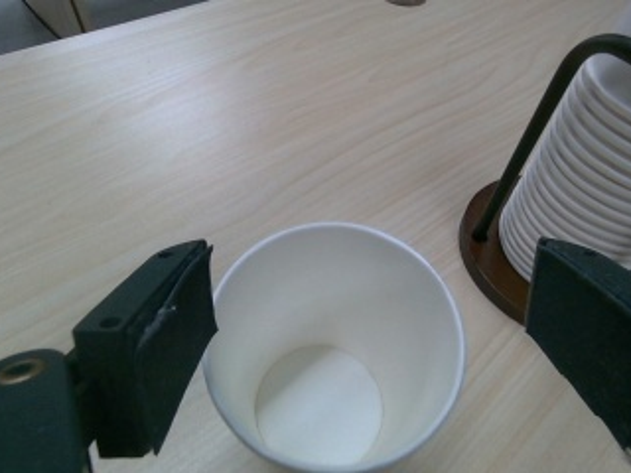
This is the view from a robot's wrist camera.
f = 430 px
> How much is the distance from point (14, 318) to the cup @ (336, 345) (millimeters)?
149 millimeters
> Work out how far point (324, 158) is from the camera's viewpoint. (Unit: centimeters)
27.7 centimeters
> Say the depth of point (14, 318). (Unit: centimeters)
20.1 centimeters
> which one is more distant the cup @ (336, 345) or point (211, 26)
point (211, 26)
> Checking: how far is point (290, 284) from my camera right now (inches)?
6.2 inches
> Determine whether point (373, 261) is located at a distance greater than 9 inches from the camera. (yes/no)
no
